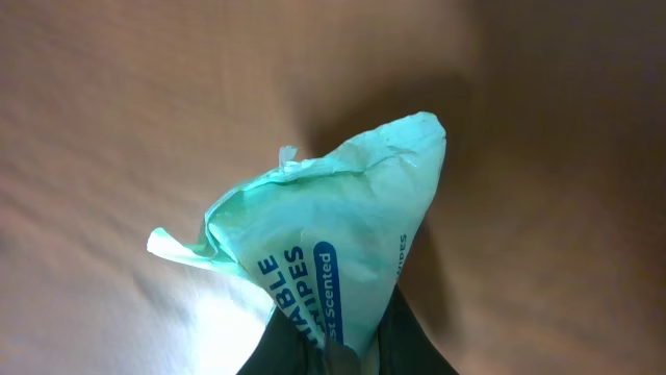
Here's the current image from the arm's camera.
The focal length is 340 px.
Relative to the camera, the mint wipes packet at (333, 265) sits at a depth of 7.4 cm.
Relative to the camera, the point at (426, 28) sits at a depth of 14.1 cm.
Relative to the camera, the point at (170, 113) sits at a depth of 14.9 cm.
Relative to the camera, the point at (516, 261) sits at a depth of 14.3 cm.
Relative to the camera, the point at (199, 190) sits at a depth of 15.0 cm.
Relative to the camera, the point at (597, 277) sits at a depth of 14.2 cm.
The distance separating the mint wipes packet at (333, 265) and the point at (597, 277) is roughly 13.3 cm.
